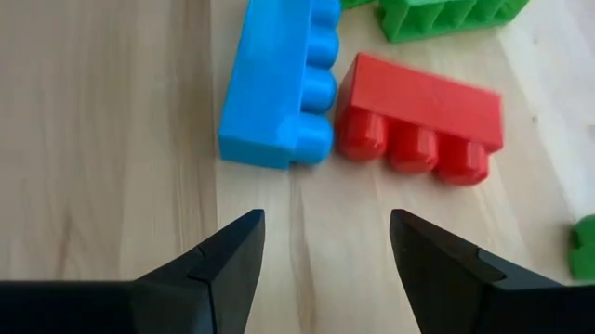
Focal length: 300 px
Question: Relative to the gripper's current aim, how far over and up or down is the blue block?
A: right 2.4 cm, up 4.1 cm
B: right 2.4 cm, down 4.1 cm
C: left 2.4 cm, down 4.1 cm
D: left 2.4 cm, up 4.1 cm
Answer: D

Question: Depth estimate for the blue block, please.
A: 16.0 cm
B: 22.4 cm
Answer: A

